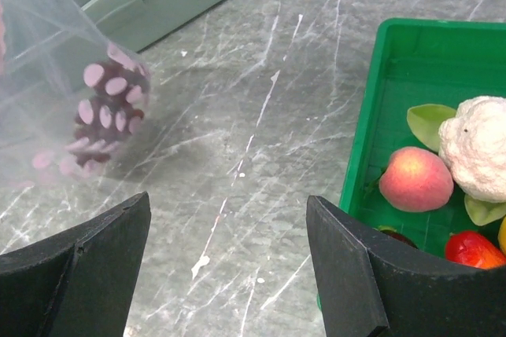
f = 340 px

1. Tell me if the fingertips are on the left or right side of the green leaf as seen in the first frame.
left
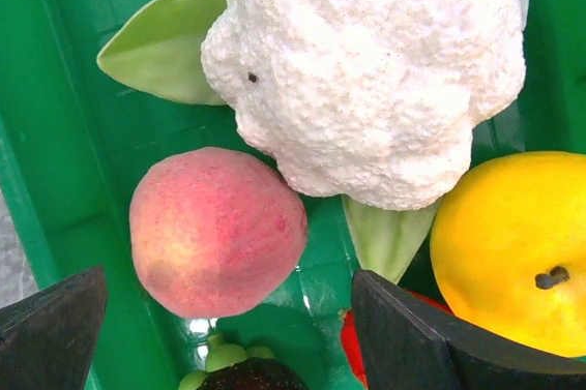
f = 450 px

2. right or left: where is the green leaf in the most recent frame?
left
